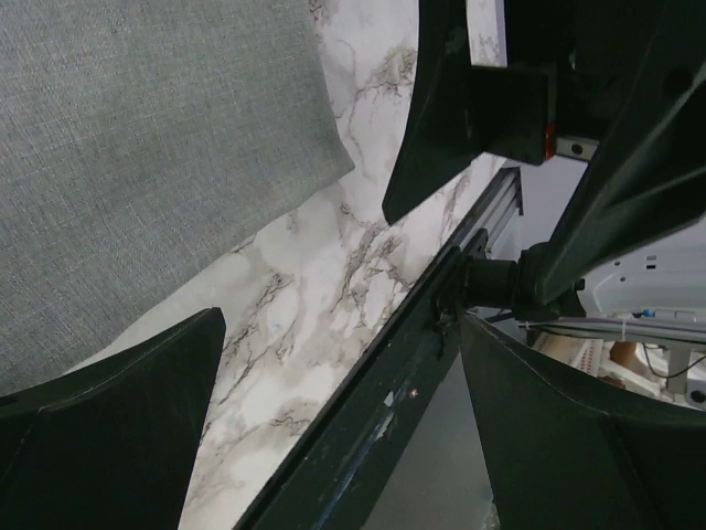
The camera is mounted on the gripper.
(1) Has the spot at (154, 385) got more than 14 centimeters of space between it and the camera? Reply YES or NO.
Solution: NO.
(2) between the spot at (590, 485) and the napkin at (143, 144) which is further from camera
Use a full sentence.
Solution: Of the spot at (590, 485) and the napkin at (143, 144), the more remote from the camera is the napkin at (143, 144).
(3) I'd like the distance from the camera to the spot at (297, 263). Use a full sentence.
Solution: The spot at (297, 263) has a depth from the camera of 29.4 centimeters.
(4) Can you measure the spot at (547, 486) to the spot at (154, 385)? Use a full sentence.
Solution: As the crow flies, the spot at (547, 486) to the spot at (154, 385) is 8.6 centimeters.
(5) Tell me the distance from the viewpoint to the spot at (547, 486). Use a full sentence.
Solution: The depth of the spot at (547, 486) is 7.9 centimeters.
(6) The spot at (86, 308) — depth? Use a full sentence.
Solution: The spot at (86, 308) is at a depth of 18.1 centimeters.
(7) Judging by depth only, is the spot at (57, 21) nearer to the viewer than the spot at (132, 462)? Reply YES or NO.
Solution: NO.
